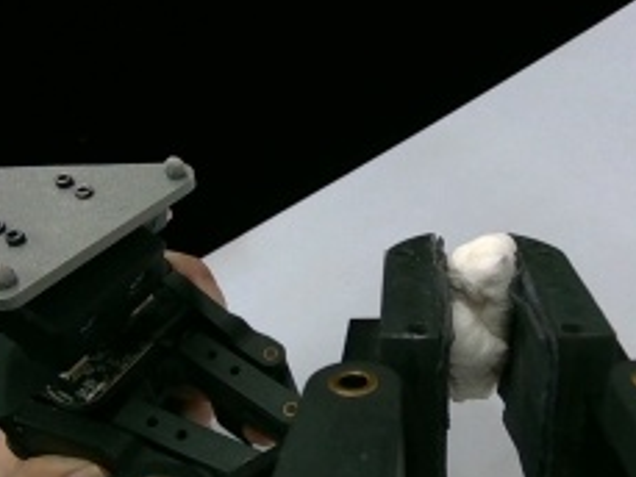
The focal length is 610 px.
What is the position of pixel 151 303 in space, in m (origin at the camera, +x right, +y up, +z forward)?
(-0.053, -0.021, 0.208)

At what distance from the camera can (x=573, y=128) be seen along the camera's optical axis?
399 millimetres

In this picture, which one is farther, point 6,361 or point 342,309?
point 342,309

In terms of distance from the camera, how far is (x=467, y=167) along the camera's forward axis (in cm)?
43.0

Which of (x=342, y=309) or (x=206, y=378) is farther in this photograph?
(x=342, y=309)

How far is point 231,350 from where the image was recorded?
0.699 ft

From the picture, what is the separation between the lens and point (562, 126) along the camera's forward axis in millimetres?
410

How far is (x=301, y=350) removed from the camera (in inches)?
14.22

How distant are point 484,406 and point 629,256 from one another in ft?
0.353

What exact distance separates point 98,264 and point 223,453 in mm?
69

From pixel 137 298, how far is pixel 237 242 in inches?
12.71

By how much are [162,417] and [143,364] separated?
0.061ft

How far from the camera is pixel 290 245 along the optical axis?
471mm

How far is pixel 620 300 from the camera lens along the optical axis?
265 millimetres

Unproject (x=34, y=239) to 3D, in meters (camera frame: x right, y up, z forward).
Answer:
(-0.069, 0.000, 0.163)

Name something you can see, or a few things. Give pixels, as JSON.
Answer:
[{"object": "white marshmallow", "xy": [479, 306]}]

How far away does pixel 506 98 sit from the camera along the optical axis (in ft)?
1.603

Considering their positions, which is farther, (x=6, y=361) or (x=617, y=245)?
(x=617, y=245)
